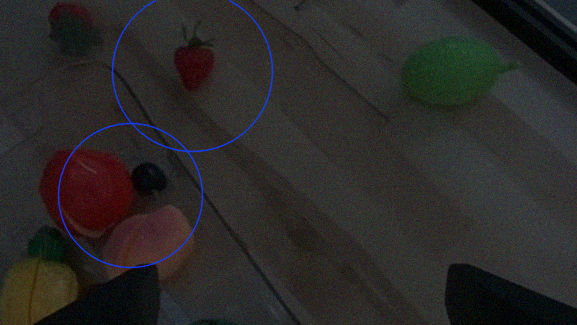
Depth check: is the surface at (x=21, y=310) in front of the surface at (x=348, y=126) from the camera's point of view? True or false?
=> true
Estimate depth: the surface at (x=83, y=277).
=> 13.4 inches
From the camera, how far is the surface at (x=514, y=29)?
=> 16.0 inches
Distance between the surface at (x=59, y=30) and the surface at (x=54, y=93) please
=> 2.0 inches
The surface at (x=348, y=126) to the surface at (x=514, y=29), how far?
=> 6.2 inches
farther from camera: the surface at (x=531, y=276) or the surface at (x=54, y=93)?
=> the surface at (x=54, y=93)
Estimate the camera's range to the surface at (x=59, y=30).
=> 15.7 inches
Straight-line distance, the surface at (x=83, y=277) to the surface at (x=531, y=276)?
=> 12.5 inches
